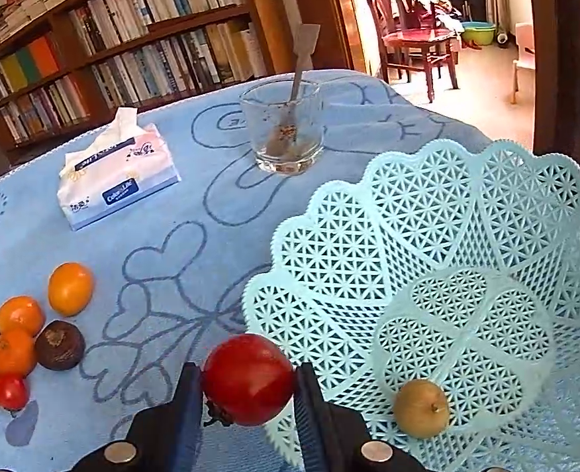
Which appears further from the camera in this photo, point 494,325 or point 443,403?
point 494,325

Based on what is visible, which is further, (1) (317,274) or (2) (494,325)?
(1) (317,274)

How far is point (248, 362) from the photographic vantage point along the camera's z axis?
0.114 metres

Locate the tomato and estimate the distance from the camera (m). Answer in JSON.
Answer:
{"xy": [247, 380], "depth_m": 0.111}

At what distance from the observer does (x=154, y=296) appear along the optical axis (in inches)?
11.15

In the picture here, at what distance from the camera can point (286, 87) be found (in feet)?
1.299

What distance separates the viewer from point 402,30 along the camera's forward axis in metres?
2.592

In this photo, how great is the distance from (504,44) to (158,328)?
443.9 cm

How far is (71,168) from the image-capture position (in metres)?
0.390

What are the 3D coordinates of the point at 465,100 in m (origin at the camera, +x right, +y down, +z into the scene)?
(1.167, -0.901, 2.406)

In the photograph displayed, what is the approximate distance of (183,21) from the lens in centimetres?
118.9

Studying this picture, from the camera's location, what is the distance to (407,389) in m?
0.171

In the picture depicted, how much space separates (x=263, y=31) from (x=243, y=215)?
37.93 inches

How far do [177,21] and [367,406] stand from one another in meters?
1.356

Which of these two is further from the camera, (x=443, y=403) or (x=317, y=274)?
(x=317, y=274)

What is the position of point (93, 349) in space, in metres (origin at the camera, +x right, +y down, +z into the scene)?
(-0.139, 0.079, 0.257)

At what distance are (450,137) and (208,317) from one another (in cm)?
26.0

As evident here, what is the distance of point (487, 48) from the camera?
339.9 centimetres
